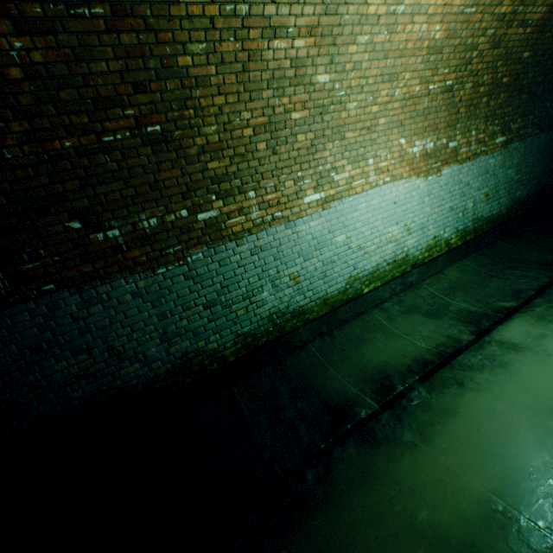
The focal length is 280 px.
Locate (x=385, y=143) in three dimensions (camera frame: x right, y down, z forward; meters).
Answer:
(1.82, -2.22, 4.59)

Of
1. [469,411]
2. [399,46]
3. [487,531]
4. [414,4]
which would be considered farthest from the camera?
[399,46]

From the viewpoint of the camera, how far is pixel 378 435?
9.53 feet

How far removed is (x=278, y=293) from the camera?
13.4 ft

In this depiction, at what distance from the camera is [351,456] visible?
2766 mm

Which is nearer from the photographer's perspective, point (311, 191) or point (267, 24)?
point (267, 24)

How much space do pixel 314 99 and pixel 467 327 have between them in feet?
12.6

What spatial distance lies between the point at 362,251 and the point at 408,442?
2856 millimetres

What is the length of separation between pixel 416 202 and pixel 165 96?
4.39 metres

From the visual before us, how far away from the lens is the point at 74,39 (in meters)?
2.26

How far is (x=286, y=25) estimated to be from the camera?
2961 millimetres

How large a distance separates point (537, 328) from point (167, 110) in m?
5.35

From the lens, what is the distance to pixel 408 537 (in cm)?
203

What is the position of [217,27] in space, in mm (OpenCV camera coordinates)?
(-572, -2407, 2670)

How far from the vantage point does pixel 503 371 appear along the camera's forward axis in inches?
127

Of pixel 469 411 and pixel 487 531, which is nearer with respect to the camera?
pixel 487 531

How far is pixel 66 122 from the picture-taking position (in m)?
2.57

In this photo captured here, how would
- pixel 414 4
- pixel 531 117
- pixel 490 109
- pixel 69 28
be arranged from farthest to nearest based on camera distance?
pixel 531 117
pixel 490 109
pixel 414 4
pixel 69 28

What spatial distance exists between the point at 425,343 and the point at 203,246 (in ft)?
11.0

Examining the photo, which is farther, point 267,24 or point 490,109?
point 490,109

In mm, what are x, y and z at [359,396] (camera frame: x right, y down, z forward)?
(992, 1439, 3324)

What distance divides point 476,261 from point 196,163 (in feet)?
18.1

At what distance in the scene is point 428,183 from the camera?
5.20 metres
